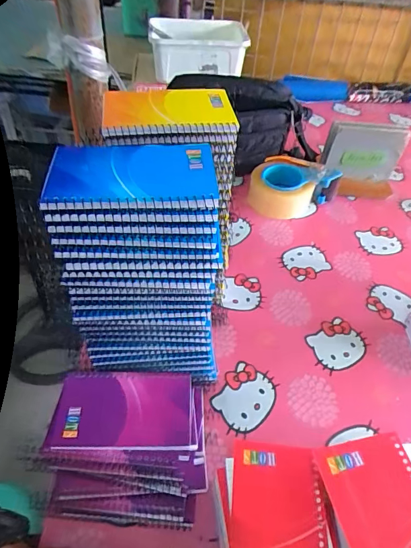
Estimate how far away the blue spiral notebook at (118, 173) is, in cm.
31.3
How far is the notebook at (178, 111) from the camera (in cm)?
40.0
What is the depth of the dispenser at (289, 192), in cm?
74.4
